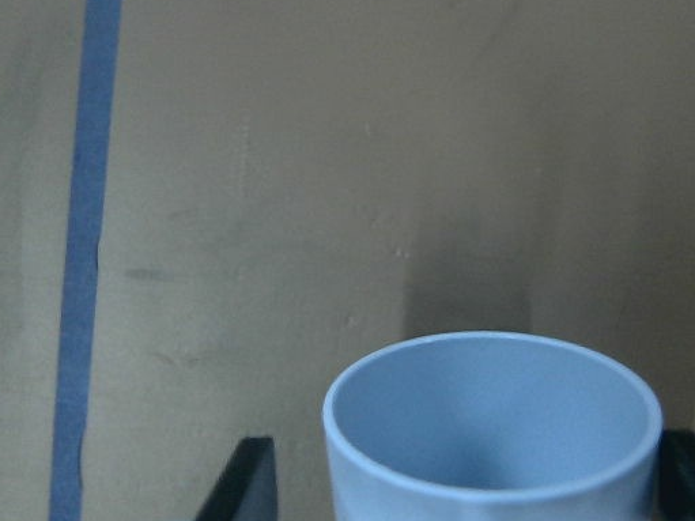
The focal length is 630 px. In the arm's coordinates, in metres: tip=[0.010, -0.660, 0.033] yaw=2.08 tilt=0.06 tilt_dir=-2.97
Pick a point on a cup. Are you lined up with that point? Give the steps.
Cup: at (493, 437)
Spot straight below the gripper: (463, 448)
Offset right in the picture ~ 0.010 m
Offset up in the picture ~ -0.006 m
Picture right, in the arm's axes = (cos(yaw), sin(yaw)) = (cos(2.08), sin(2.08)) = (-0.487, 0.873)
Picture up, in the arm's axes = (-sin(yaw), cos(yaw)) = (-0.873, -0.487)
Move = offset right * picture right + offset up * picture up = 0.010 * (-0.487, 0.873) + (-0.006) * (-0.873, -0.487) = (0.000, 0.012) m
Goal = tip + move = (0.010, -0.660) + (0.000, 0.012) = (0.010, -0.648) m
Distance to move = sqrt(0.000**2 + 0.012**2) = 0.012 m
Lined up (within 0.02 m)? 0.012 < 0.02, so yes
